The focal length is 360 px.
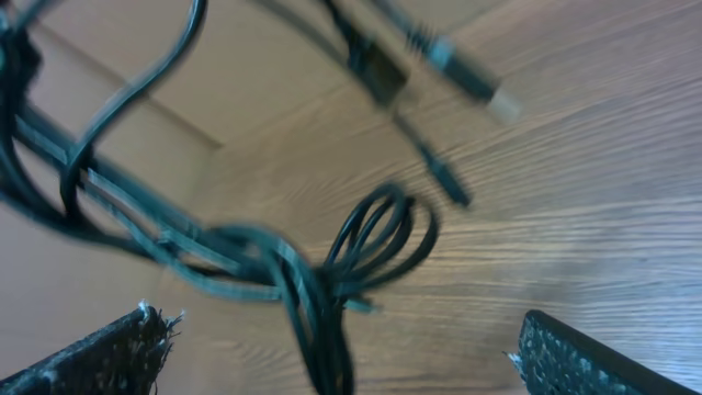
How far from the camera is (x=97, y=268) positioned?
870 mm

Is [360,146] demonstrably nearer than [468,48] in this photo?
No

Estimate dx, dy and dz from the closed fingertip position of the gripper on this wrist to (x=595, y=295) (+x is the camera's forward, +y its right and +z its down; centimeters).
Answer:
(20.7, 21.2, 5.1)

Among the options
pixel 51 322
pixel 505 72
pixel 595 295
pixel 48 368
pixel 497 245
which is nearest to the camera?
pixel 48 368

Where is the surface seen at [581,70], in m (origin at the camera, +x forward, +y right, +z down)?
(0.411, 0.273, -0.146)

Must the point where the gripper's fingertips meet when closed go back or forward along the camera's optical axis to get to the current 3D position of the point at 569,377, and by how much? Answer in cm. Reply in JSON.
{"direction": "back", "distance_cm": 2.0}

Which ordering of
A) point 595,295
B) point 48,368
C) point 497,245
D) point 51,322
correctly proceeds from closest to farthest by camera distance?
point 48,368 < point 595,295 < point 497,245 < point 51,322

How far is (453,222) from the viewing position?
42.9 centimetres

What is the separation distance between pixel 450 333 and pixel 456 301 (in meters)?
0.03

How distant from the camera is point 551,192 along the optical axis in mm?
368

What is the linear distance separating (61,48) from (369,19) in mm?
788

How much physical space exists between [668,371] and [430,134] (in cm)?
36.6

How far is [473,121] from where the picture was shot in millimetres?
484

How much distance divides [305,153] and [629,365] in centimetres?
70.7

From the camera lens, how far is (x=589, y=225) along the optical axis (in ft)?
1.08

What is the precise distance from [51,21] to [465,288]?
1.03m

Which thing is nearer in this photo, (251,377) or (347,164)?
(251,377)

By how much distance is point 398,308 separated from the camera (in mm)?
424

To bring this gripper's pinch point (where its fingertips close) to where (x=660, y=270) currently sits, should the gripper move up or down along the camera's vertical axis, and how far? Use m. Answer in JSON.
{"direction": "down", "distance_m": 0.025}

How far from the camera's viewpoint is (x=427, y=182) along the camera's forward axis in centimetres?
48.7

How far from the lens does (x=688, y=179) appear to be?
0.975 ft

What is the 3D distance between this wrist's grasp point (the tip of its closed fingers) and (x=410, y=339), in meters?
0.33

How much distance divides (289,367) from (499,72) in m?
0.50

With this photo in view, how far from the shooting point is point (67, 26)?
0.81 m

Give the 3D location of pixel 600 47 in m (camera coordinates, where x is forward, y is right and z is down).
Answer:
(0.409, 0.293, -0.172)

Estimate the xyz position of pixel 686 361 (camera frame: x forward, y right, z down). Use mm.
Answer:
(250, 239, 117)

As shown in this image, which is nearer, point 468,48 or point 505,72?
point 505,72
